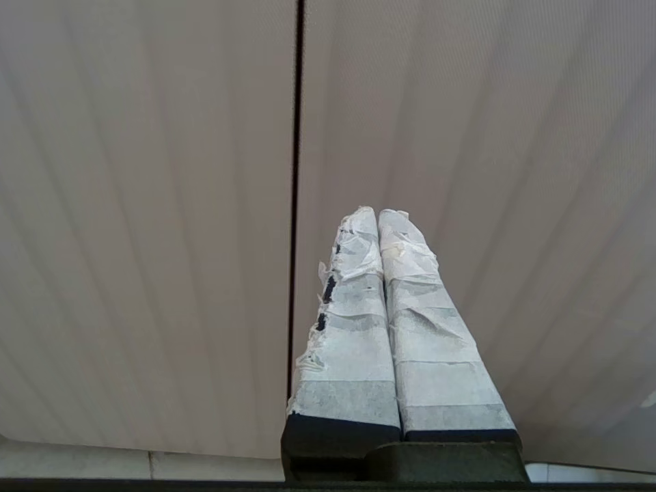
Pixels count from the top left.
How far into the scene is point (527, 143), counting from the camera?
around 0.431 metres

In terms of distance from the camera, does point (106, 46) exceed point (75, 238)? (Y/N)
N

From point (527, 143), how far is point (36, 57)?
around 0.457 metres

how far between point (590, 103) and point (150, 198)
around 0.446 metres

